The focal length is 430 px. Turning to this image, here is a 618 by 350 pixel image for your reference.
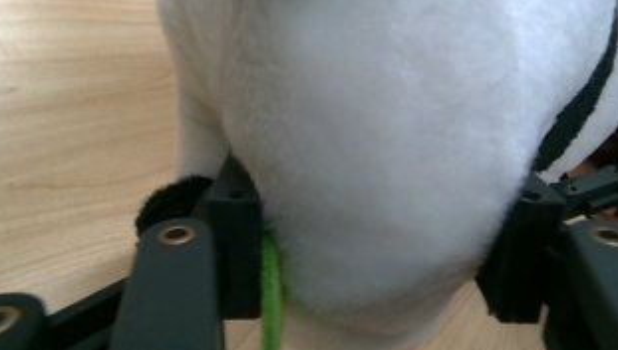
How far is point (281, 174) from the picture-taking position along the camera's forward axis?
79 millimetres

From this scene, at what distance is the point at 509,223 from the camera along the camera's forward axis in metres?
0.078

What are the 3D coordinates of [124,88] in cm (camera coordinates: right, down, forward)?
(-11.1, -5.2, 26.0)

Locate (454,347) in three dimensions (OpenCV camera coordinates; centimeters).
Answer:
(8.8, 10.4, 26.2)

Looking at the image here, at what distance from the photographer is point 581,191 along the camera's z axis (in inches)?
7.72

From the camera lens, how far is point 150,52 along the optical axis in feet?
0.961

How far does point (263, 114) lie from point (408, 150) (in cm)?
2.6

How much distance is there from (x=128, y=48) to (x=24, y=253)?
0.158 metres

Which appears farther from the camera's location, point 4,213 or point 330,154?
point 4,213

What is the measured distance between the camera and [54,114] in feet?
0.738

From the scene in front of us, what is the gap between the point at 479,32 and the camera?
6.6cm

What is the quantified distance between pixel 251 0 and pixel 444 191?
47mm

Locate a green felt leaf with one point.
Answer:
(271,307)

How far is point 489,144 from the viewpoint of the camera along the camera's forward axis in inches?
2.75

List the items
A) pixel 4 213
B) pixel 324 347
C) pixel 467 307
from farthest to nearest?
pixel 467 307 → pixel 4 213 → pixel 324 347

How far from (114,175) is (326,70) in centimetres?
18.3

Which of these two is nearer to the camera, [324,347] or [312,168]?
[312,168]

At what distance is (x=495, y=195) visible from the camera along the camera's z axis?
0.244 feet
